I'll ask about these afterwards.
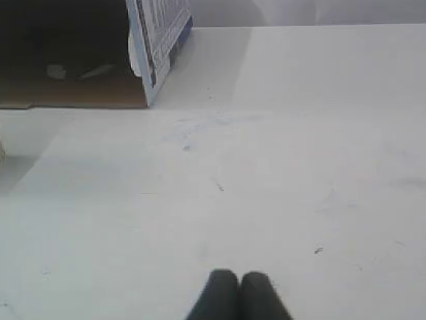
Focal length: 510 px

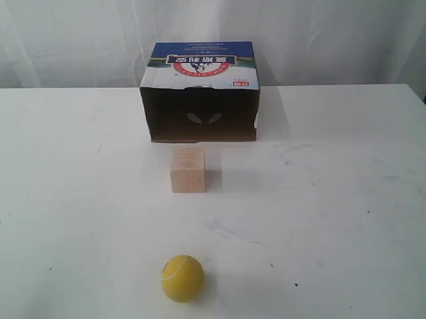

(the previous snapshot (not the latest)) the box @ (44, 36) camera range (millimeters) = 708
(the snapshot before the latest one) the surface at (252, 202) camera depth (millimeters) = 395
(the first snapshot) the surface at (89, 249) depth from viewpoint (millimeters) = 369
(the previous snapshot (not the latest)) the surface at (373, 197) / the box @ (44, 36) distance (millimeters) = 515
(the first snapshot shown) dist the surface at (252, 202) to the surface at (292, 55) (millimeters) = 280
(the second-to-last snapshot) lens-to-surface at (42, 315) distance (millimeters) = 324
